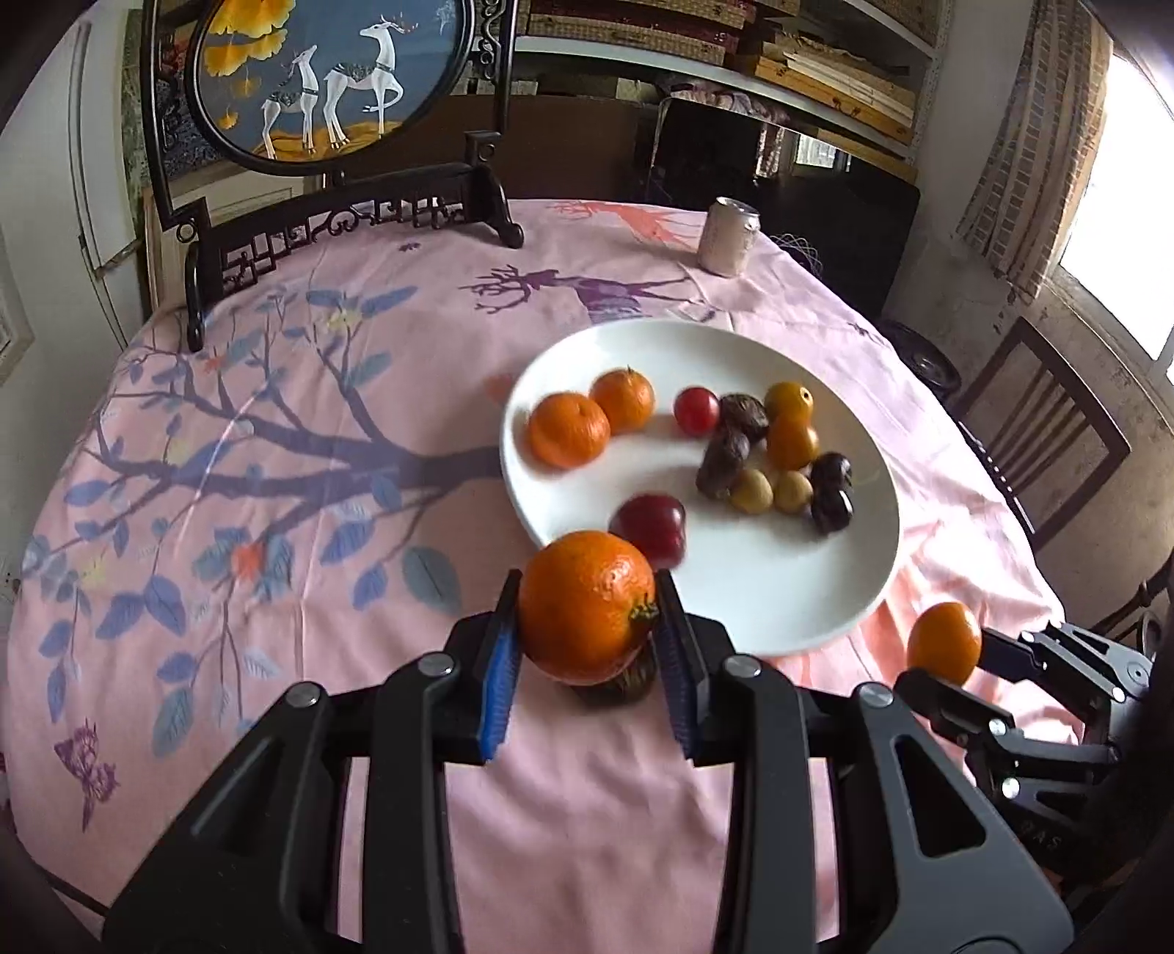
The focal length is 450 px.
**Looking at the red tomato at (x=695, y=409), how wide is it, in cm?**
3.0 cm

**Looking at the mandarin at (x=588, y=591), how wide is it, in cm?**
3.2 cm

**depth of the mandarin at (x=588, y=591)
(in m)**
0.095 m

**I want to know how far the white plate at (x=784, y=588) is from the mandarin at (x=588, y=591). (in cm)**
17.7 cm

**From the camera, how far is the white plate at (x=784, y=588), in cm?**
22.8 cm

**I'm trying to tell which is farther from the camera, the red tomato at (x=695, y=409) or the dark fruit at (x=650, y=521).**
The red tomato

